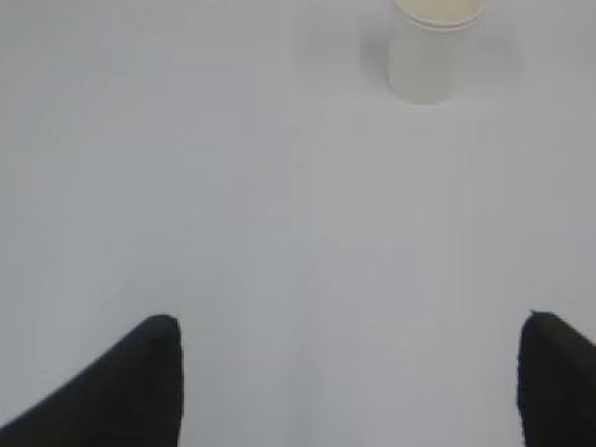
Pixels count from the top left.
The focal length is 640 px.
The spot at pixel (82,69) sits 499 mm from the camera.
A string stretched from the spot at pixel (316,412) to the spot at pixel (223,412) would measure 49 mm.
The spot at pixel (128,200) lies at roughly 424 mm from the camera.
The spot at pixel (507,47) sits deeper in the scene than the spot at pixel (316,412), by 174 mm.
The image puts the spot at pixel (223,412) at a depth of 341 mm.
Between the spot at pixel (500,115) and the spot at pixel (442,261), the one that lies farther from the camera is the spot at pixel (500,115).
